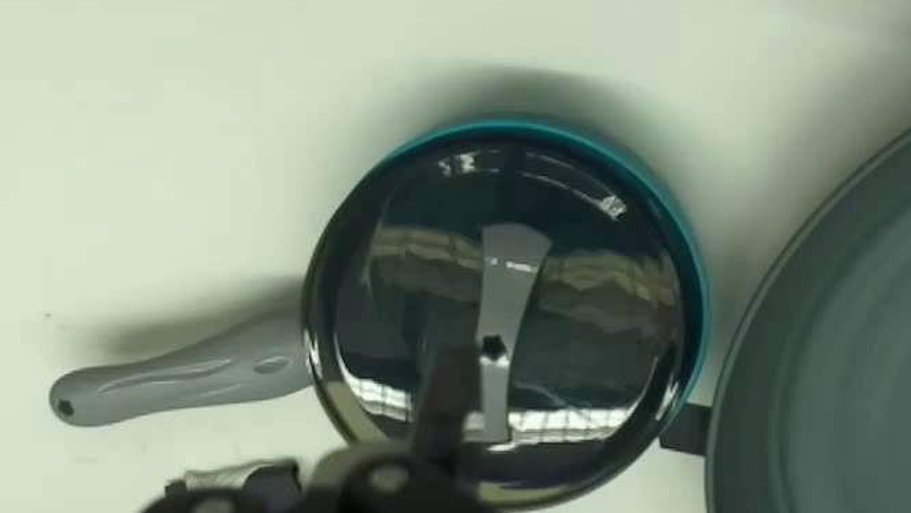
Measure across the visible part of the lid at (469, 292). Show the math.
Actual span ≈ 11.3 cm
Edges: (327, 229), (686, 389)
Span in pixels = √((686 - 327)² + (389 - 229)²) = 393 px
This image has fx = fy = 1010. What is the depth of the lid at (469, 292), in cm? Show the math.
Distance from the camera = focal length × actual span / span in pixels = 1010 × 11.3 / 393 = 29.0 cm
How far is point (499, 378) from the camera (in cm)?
28.0
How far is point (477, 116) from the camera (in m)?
0.290
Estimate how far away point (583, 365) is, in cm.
28.5
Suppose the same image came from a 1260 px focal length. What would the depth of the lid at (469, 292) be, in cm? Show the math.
Distance from the camera = focal length × actual span / span in pixels = 1260 × 11.3 / 393 = 36.2 cm
